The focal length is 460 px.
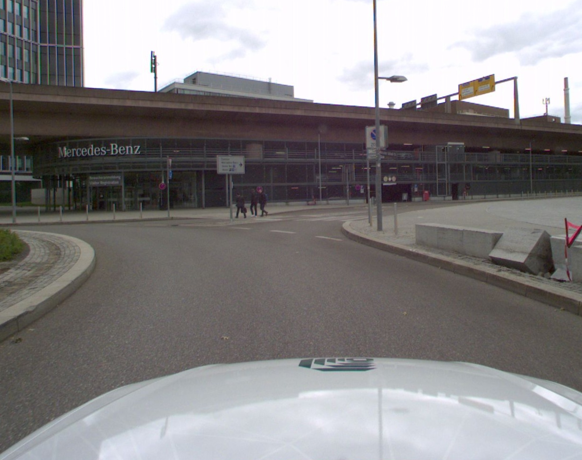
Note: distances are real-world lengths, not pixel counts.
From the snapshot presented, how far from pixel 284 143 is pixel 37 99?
26570mm

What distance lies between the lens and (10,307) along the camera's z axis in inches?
228

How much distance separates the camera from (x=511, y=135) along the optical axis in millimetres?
70900

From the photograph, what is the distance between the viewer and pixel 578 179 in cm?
7065

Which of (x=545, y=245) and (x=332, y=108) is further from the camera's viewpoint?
(x=332, y=108)

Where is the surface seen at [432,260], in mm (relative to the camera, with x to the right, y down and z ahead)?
(2937, 606, 9254)

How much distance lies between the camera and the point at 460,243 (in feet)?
31.2

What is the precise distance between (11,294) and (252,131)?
4876 centimetres

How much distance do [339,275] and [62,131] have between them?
4661 cm

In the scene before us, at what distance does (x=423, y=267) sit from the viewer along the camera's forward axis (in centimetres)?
900

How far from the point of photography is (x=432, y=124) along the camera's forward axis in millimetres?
60690

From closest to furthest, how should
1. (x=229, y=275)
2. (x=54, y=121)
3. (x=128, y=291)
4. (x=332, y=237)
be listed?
(x=128, y=291) < (x=229, y=275) < (x=332, y=237) < (x=54, y=121)

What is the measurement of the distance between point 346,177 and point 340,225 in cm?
2965

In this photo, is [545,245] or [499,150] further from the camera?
[499,150]

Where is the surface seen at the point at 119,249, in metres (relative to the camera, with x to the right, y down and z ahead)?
(-4.47, 0.47, 12.68)

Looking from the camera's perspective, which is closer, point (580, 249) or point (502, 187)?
point (580, 249)

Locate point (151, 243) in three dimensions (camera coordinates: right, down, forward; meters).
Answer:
(-4.07, 0.35, 14.09)

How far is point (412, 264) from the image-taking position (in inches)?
369

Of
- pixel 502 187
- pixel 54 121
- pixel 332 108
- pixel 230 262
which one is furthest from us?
pixel 502 187

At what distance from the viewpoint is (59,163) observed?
4763 centimetres

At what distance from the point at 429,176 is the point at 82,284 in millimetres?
54988

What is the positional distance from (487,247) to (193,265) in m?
5.85

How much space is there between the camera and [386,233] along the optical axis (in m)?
13.5
